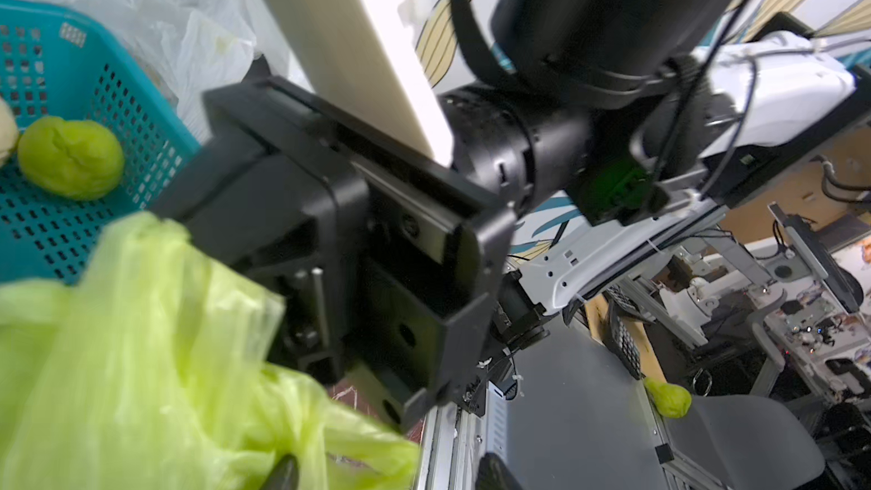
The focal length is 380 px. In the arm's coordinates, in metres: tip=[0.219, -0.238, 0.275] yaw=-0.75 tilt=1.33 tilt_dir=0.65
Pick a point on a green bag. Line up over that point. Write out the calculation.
Green bag: at (76, 426)
Spot straight below the gripper: (387, 470)
Offset right in the image ≈ -0.066 m
Offset up in the image ≈ -0.007 m (measured in the arm's xy plane; from this camera angle, the point appears above the landing spot)
Image right, in the arm's axes = (cos(yaw), sin(yaw)) = (cos(-0.75), sin(-0.75)) = (0.732, -0.682)
Image up, in the arm's axes = (-sin(yaw), cos(yaw)) = (0.682, 0.732)
Move = offset right * image right + offset up * image up = -0.066 * (0.732, -0.682) + (-0.007) * (0.682, 0.732) = (-0.053, 0.040) m
Goal = tip + move = (0.219, -0.238) + (-0.053, 0.040) = (0.166, -0.198) m
Distance to move = sqrt((-0.053)^2 + 0.040^2) = 0.066 m
Lined up before moving (within 0.02 m)? 0.066 >= 0.02, so no
